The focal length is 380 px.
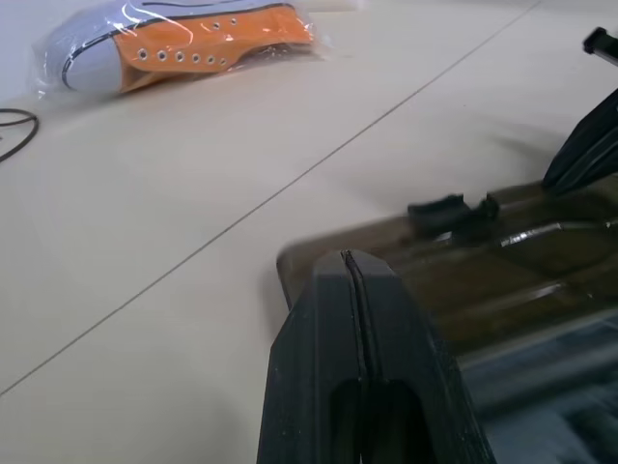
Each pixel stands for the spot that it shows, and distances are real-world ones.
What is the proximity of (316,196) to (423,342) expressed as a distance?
0.19 meters

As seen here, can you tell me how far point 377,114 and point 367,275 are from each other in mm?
283

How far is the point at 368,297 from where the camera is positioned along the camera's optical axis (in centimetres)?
6.9

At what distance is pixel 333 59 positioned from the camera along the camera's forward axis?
17.44 inches

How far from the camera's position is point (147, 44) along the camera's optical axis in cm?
35.4

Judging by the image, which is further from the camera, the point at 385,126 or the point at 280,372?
the point at 385,126

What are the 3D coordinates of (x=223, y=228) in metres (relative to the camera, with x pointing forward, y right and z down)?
(0.237, -0.052, -0.003)

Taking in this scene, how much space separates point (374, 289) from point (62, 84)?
0.41 meters

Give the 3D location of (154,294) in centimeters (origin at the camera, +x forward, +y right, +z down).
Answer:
(20.4, -8.2, 3.2)

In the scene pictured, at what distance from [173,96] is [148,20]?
0.07 metres

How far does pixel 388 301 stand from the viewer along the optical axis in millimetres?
69

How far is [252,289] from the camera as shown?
199 mm

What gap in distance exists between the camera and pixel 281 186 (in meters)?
0.26

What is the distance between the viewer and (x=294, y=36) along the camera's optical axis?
428mm

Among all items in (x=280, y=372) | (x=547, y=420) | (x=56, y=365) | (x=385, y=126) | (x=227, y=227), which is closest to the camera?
(x=280, y=372)

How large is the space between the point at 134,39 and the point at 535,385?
398 mm

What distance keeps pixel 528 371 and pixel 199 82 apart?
0.41 m

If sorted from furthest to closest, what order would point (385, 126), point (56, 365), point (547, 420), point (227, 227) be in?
point (385, 126) → point (227, 227) → point (56, 365) → point (547, 420)

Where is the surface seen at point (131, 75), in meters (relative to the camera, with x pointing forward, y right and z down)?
(0.367, -0.170, -0.153)

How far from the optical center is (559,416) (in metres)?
0.13

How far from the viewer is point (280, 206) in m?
0.25

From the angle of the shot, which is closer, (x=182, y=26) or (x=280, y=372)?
(x=280, y=372)
